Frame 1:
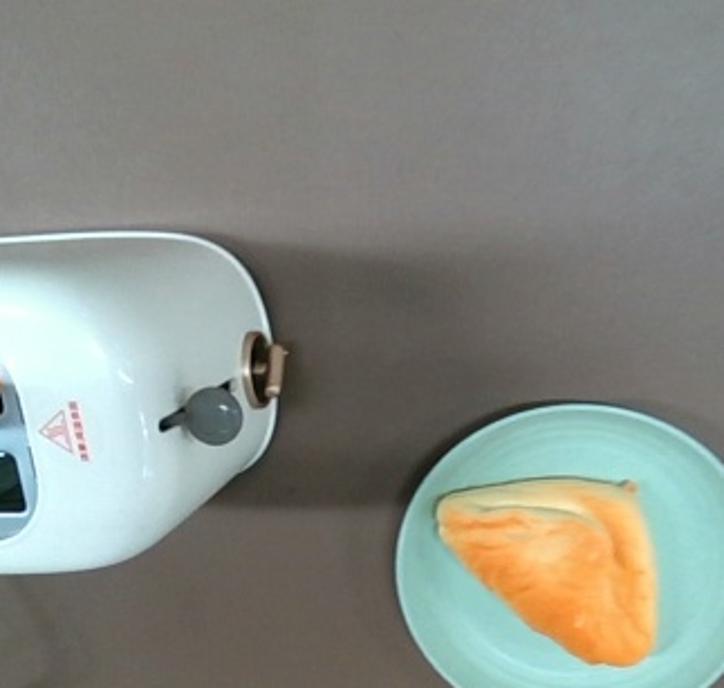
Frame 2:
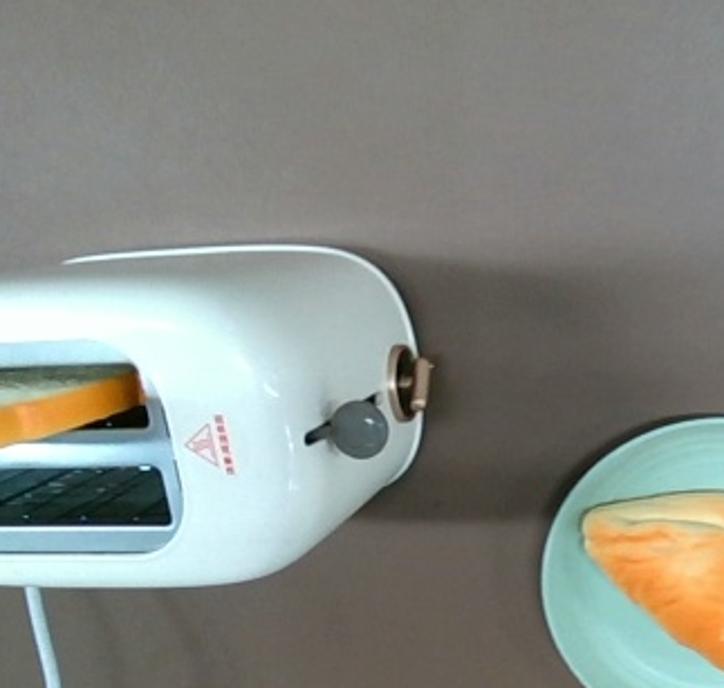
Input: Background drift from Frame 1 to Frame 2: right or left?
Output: right
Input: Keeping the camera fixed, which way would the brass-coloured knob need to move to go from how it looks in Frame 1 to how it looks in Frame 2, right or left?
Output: right
